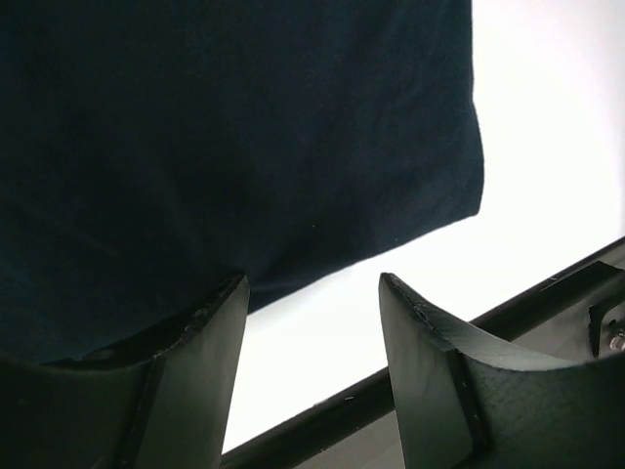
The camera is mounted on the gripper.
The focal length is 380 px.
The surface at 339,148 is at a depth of 15 centimetres.
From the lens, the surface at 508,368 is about 5 centimetres away.
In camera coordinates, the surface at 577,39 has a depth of 18 centimetres.
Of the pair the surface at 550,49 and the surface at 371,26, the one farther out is the surface at 550,49.
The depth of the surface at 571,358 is 27 centimetres.
